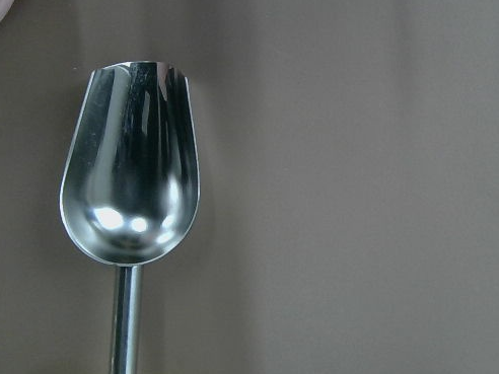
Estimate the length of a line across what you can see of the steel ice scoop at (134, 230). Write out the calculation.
Real size ≈ 8.5 cm
Edges: (60, 212), (179, 242)
Apparent size = √((179 − 60)² + (242 − 212)²) = 123 px
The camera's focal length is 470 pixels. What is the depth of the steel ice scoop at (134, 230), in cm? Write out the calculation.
Distance from the camera = focal length × real size ÷ apparent size = 470 × 8.5 ÷ 123 = 32.5 cm
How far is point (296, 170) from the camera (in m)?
0.356
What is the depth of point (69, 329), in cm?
37.7
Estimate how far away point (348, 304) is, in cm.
36.5
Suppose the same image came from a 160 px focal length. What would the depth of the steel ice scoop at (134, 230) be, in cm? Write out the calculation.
Distance from the camera = focal length × real size ÷ apparent size = 160 × 8.5 ÷ 123 = 11.1 cm
